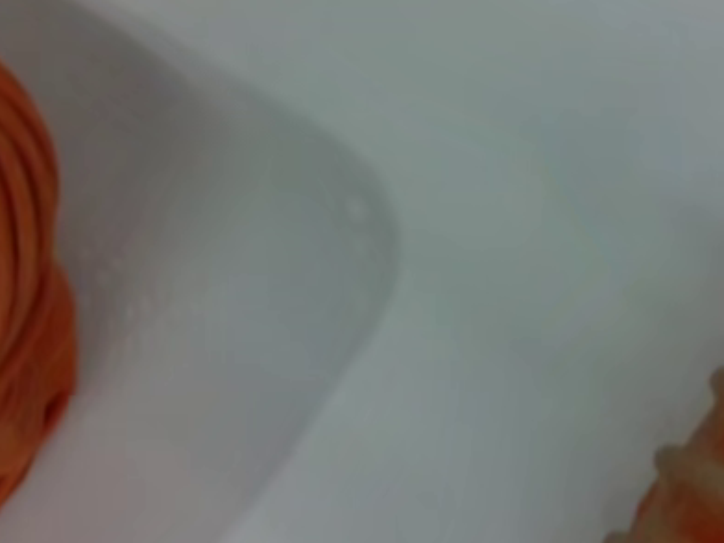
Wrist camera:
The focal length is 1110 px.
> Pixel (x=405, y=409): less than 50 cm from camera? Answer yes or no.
Yes.
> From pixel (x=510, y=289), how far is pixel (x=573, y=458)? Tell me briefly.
4 cm or so.
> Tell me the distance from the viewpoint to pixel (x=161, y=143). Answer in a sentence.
That's 31 cm.
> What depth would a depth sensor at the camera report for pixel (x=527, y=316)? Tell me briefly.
Looks like 27 cm.
